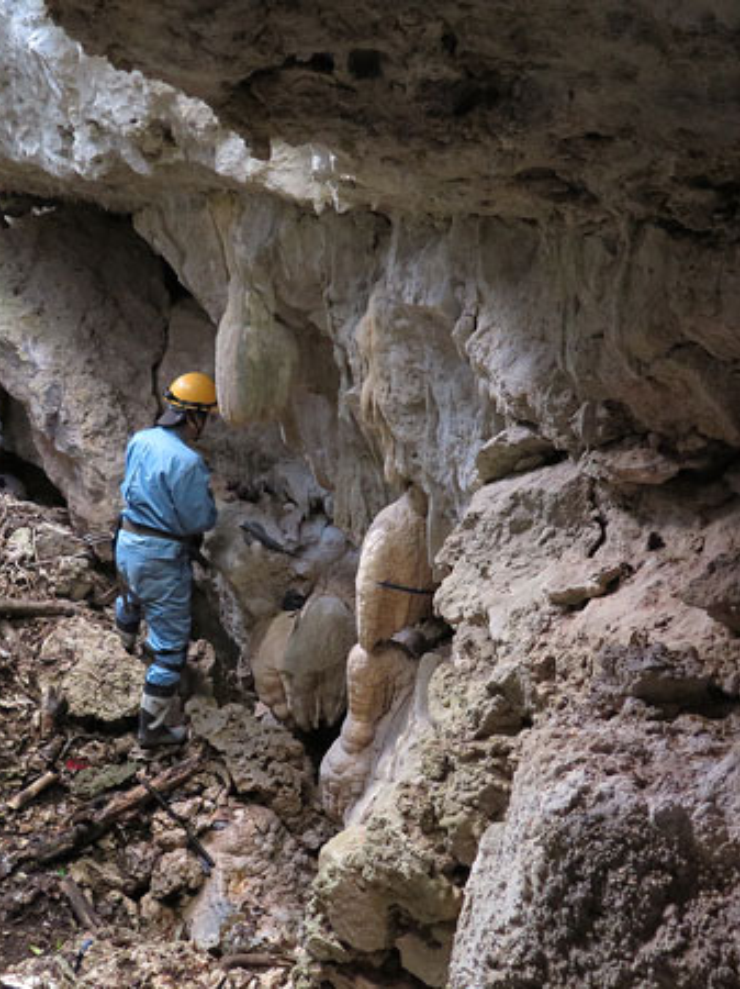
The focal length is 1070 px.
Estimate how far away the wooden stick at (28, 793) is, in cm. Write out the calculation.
Edges: (8, 809), (58, 773)
Real size: about 28.9 cm
Size in the image = sqrt((58 - 8)^2 + (809 - 773)^2) = 62 px
Distance = focal length * real size / size in the image = 1070 * 28.9 / 62 = 498.8 cm
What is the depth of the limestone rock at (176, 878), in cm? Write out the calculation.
Edges: (150, 874), (209, 874)
Real size: about 25.7 cm
Size in the image = 209 - 150 = 59 px
Distance = focal length * real size / size in the image = 1070 * 25.7 / 59 = 466.1 cm
